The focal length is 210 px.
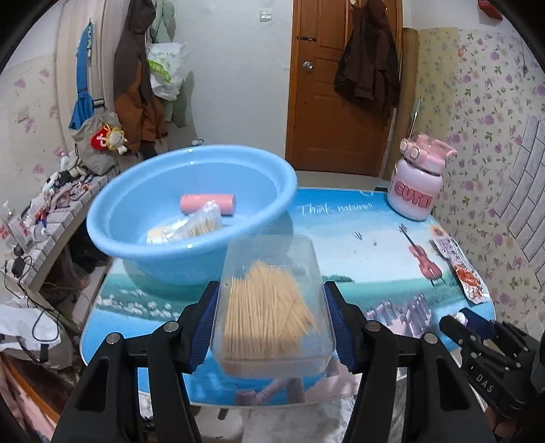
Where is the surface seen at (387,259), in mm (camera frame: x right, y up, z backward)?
(166, -41, -265)

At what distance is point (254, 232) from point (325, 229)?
0.177 meters

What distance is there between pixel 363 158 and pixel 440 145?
155.7cm

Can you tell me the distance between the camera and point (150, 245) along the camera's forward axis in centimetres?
14.2

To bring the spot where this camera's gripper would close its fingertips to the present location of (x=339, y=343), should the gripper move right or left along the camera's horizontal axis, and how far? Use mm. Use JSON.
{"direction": "right", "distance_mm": 30}

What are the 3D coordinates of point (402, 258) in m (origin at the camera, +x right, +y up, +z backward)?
(0.195, -0.041, -0.268)

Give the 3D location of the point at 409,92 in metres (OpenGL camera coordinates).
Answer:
(1.075, 1.076, -1.094)

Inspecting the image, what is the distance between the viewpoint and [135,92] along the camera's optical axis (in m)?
0.676

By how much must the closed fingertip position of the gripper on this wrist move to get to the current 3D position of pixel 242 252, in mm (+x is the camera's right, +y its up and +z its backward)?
(-19, 20, -9)

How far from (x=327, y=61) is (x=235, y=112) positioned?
82.6 cm

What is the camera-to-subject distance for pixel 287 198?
19.2 cm

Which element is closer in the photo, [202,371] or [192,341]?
[192,341]

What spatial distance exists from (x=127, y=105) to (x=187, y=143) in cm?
83.7

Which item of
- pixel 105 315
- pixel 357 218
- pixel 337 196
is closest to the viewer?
pixel 105 315

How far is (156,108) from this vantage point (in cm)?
86.7

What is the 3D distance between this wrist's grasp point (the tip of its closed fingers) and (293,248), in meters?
0.031

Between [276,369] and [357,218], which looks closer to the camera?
[276,369]

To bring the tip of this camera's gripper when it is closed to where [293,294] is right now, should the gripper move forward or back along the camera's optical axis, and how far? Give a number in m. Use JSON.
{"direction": "back", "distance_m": 0.019}

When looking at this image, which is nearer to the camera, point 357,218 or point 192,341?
point 192,341

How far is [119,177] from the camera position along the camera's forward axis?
239mm

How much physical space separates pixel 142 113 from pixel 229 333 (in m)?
1.143

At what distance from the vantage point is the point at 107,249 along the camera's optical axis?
0.437ft

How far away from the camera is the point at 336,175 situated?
1.729 meters

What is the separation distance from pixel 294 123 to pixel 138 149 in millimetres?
1138

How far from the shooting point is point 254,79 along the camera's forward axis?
1.247m

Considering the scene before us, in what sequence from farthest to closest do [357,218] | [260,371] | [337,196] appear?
[337,196] > [357,218] > [260,371]

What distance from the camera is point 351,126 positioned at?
58.16 inches
